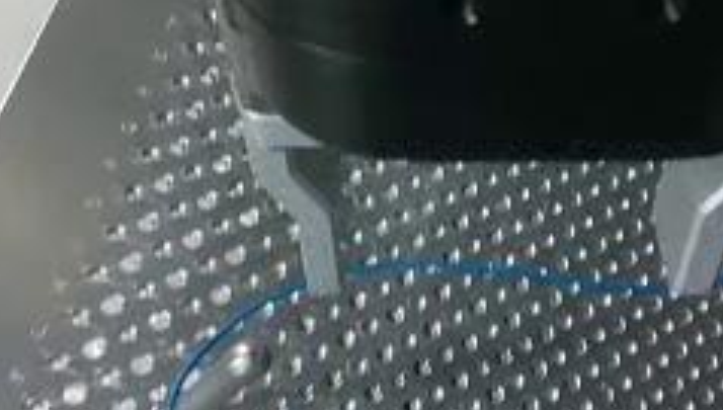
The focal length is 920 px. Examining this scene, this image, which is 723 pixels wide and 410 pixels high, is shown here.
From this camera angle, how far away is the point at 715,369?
487 mm

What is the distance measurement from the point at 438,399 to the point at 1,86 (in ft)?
0.781

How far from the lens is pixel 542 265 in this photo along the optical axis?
1.550ft

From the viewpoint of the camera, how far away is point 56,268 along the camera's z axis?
15.55 inches

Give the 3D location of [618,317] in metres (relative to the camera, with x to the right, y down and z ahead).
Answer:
(0.136, 0.059, 0.477)

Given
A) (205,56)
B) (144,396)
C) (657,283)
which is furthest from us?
(657,283)

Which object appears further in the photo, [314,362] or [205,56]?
[205,56]

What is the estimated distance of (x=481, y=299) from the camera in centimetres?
45.5

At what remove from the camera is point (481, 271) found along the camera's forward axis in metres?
0.454

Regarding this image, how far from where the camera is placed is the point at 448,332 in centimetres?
44.3

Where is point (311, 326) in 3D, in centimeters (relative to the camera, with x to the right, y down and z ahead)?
(-2.3, 5.6, 42.5)

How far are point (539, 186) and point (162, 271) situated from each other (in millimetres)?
202

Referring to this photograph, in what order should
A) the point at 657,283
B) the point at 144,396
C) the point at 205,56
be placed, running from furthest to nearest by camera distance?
the point at 657,283
the point at 205,56
the point at 144,396

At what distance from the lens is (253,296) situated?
0.418 meters

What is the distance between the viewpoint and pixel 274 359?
1.351 feet

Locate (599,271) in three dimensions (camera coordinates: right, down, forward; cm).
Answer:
(12.7, 3.6, 48.3)

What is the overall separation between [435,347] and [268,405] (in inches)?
3.36

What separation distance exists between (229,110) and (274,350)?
0.116 meters

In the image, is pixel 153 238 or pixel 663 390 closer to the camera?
pixel 153 238

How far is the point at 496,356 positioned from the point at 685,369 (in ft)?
0.370

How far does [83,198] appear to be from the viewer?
1.339 feet

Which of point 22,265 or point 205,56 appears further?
point 205,56
